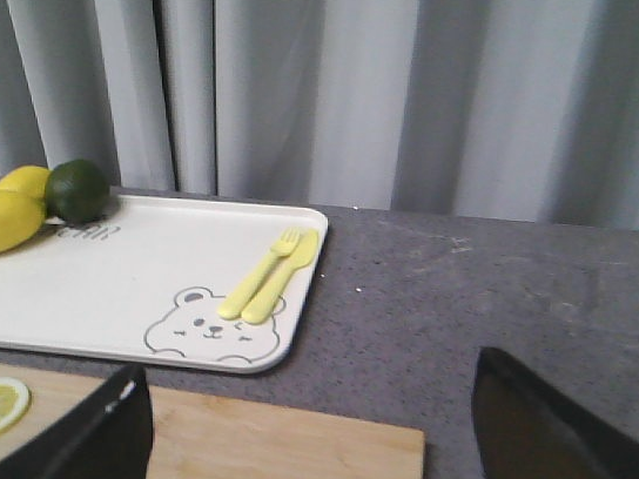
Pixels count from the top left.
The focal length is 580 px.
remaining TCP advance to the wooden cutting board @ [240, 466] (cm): 19
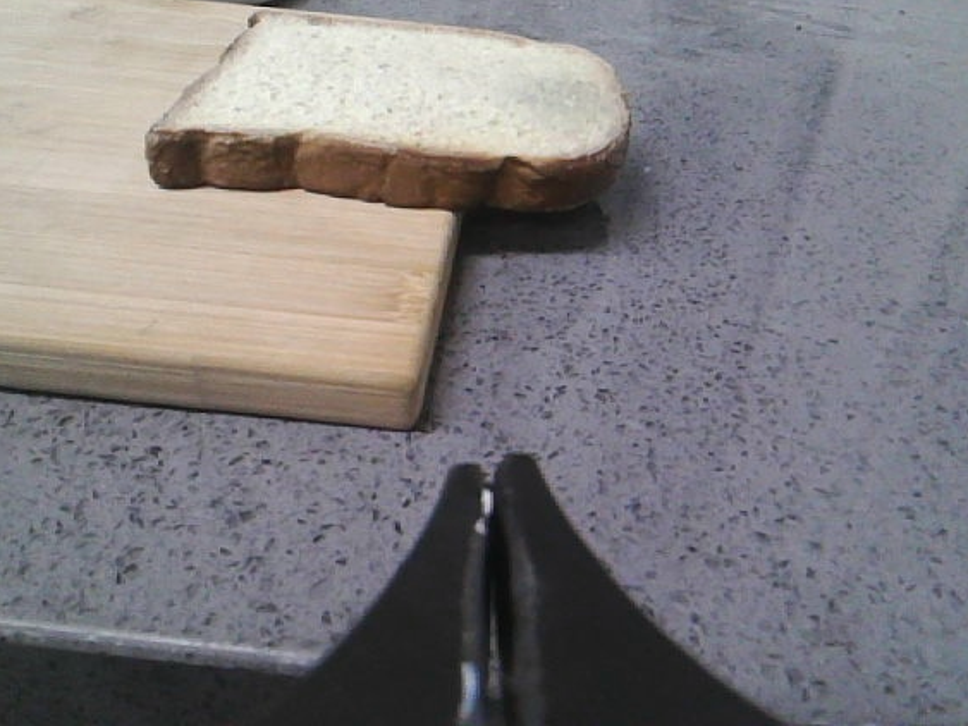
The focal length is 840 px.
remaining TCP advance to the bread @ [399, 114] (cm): 16
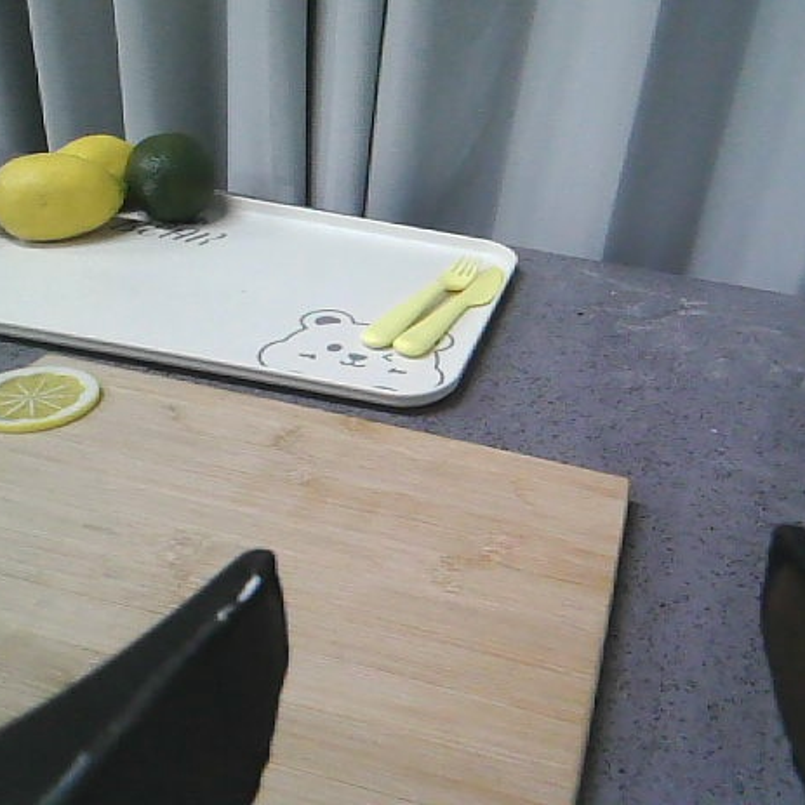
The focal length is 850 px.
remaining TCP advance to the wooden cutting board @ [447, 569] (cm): 21
